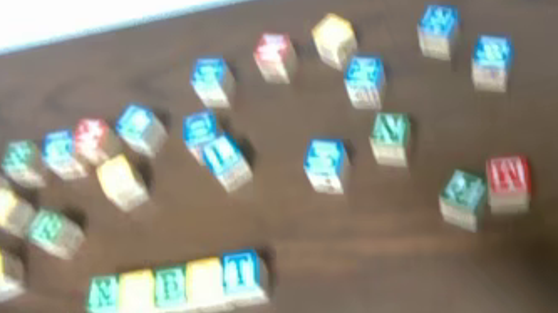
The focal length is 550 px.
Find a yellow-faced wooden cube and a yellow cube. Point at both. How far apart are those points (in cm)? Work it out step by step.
Yellow-faced wooden cube: at (332, 32), depth ≈ 53.1 cm
Yellow cube: at (206, 295), depth ≈ 43.9 cm
Difference across the image ≈ 26.6 cm
Depth difference = 53.1 - 43.9 = 9.2 cm
Total distance = √(difference across the image² + depth difference²) = √(26.6² + 9.2²) = 28.1 cm
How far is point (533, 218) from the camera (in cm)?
44.4
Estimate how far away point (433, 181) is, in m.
0.48
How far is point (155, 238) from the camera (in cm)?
50.9
